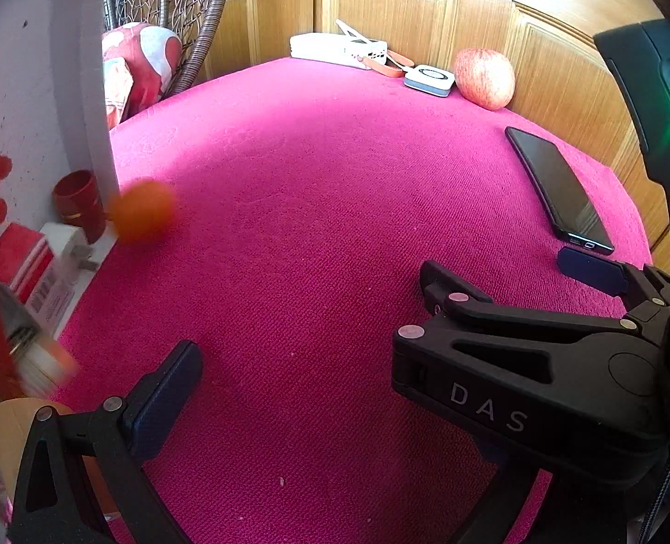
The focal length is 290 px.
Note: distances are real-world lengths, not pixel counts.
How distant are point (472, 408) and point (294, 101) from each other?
0.968 feet

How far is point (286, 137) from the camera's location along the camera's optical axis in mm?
209

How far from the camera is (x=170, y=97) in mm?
274

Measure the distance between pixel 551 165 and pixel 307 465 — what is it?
11.94 inches

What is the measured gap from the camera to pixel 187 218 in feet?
0.504

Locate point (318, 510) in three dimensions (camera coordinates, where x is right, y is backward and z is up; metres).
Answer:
(-0.005, -0.077, -0.087)

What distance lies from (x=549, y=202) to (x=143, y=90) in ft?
1.421

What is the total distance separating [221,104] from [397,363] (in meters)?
0.306

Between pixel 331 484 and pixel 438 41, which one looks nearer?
pixel 331 484

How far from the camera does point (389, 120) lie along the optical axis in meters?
0.235

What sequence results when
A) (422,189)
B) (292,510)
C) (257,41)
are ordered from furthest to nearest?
(257,41), (422,189), (292,510)

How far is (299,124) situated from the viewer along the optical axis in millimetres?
222

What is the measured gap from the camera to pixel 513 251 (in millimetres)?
152

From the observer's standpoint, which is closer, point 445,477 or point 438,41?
point 445,477

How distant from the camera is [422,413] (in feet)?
0.330

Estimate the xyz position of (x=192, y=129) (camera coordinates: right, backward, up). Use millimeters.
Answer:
(-134, -220, 135)

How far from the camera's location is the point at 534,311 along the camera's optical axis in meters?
0.073

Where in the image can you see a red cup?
[79,199]
